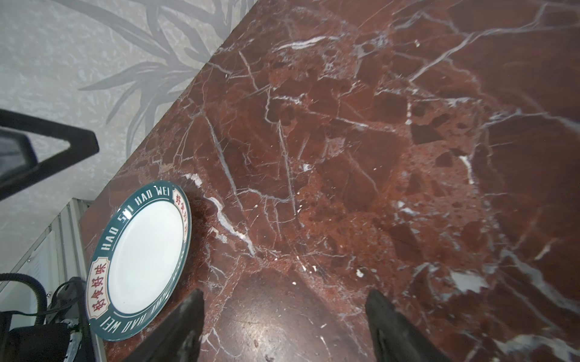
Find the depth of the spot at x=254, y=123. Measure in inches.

The range from the camera to the spot at x=254, y=123 is 12.7 inches.

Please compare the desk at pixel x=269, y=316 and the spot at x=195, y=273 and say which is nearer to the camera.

Looking at the desk at pixel x=269, y=316 and the spot at x=195, y=273, the camera sits closer to the desk at pixel x=269, y=316.

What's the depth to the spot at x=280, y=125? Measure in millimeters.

From the viewpoint of this photo, the spot at x=280, y=125 is 299 millimeters away.

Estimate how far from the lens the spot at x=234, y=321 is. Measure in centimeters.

The spot at x=234, y=321 sits 21.7 centimeters from the camera.

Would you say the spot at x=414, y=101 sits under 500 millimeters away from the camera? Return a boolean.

True

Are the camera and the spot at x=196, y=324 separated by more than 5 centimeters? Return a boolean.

True

